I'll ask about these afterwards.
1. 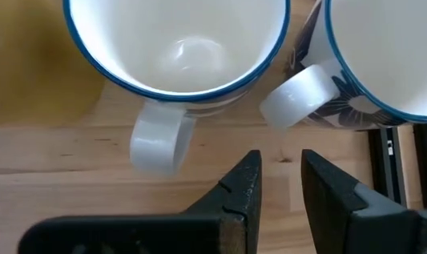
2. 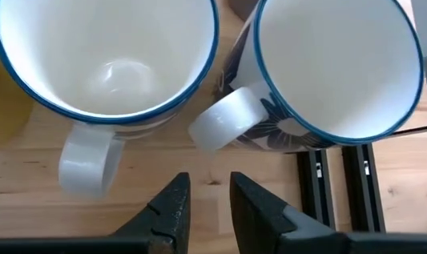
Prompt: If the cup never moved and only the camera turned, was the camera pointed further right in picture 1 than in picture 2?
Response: no

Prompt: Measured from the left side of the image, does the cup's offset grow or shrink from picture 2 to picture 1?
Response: grow

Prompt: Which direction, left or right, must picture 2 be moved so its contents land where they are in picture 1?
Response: right

